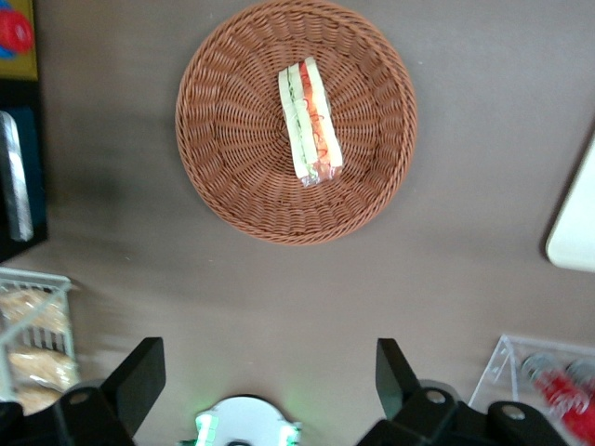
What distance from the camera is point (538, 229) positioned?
0.529m

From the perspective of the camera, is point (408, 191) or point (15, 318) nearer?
point (408, 191)

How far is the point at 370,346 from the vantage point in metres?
0.624

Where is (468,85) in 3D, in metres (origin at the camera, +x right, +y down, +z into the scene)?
(0.215, -0.183, 0.460)

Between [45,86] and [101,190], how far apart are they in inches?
6.01

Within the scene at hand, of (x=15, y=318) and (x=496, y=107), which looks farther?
(x=15, y=318)

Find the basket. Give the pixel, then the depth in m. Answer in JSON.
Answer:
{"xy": [228, 177], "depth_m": 0.507}

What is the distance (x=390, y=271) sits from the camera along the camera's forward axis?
1.859 feet

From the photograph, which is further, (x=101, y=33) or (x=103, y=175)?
(x=103, y=175)

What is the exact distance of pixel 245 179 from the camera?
512 mm

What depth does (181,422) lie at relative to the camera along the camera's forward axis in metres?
0.717

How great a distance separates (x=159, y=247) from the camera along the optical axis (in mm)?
570

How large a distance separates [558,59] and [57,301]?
79.0cm

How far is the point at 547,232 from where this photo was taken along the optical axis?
530 millimetres

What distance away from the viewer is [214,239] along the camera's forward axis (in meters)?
0.560

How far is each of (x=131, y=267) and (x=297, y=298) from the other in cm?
27.5

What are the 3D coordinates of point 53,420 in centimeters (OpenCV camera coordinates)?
(-6.8, 5.3, 9.9)

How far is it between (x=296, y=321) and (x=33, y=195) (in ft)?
1.378
